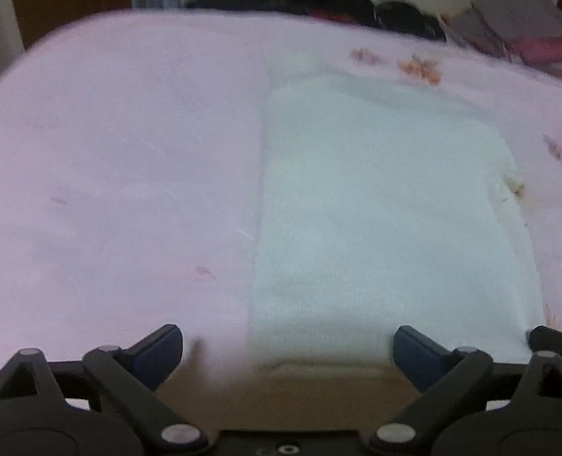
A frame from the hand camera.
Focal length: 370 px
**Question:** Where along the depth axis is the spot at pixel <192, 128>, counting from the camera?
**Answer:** It's about 32 centimetres away.

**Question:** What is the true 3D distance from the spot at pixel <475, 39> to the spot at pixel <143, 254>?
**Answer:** approx 173 centimetres

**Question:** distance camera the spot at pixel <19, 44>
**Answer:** I'd say 170 centimetres.

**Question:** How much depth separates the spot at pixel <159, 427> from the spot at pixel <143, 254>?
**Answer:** 17 centimetres farther.

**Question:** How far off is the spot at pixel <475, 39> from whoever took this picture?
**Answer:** Estimated at 134 centimetres.

